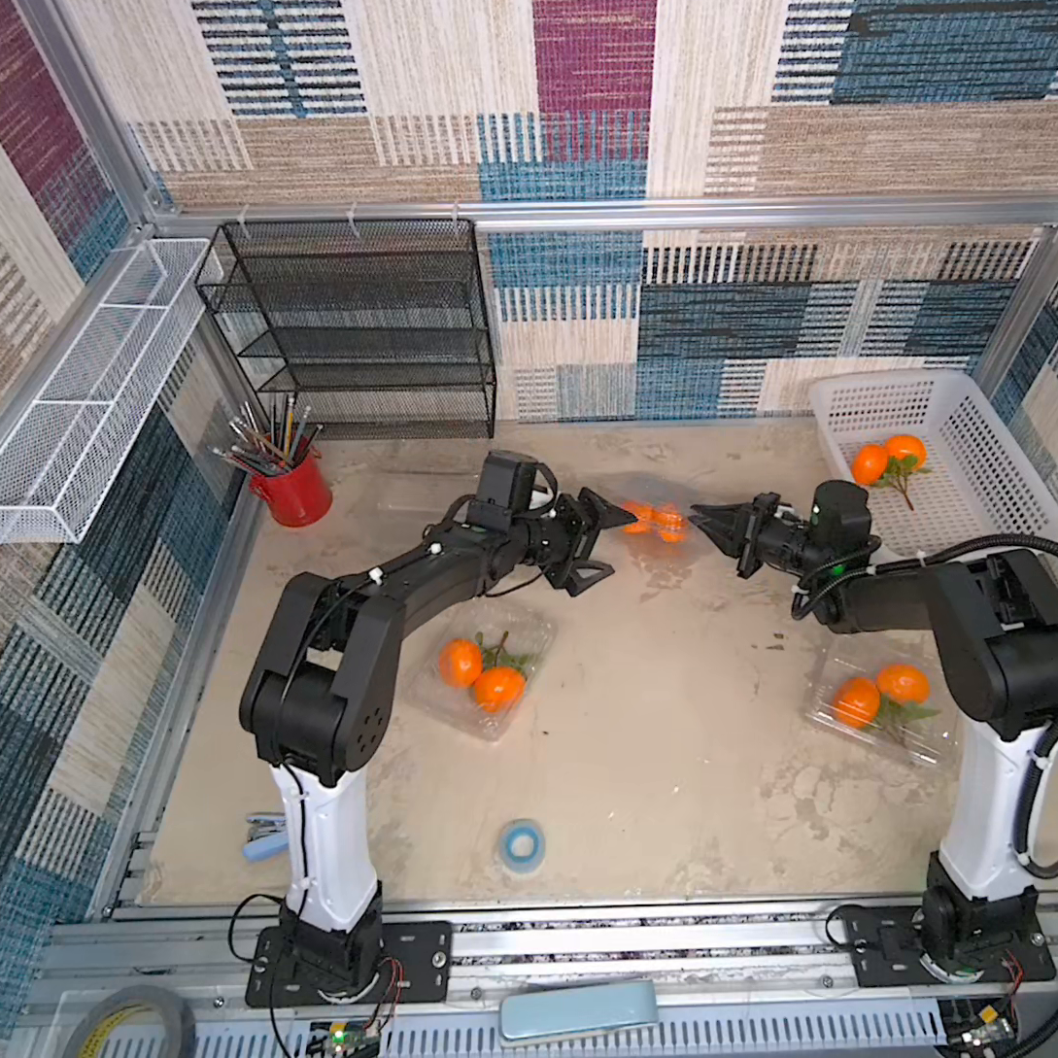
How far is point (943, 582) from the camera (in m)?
0.59
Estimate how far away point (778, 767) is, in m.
0.88
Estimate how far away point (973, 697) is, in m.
0.56
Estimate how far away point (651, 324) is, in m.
1.13
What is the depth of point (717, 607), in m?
1.02
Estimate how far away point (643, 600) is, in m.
1.02
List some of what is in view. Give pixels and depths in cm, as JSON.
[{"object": "orange right container", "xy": [856, 701], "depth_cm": 86.2}, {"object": "orange left container", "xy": [460, 657], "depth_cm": 89.9}, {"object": "orange left container", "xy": [496, 689], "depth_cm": 88.0}]
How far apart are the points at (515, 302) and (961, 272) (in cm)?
64.9
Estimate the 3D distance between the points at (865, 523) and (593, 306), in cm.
52.5
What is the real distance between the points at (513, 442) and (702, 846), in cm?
67.1
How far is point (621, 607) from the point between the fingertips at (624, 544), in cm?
12.1
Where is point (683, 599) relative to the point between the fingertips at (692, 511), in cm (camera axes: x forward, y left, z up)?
6.3, 0.3, -12.4
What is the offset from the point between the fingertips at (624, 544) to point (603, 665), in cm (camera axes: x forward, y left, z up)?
0.5, 2.6, -15.5
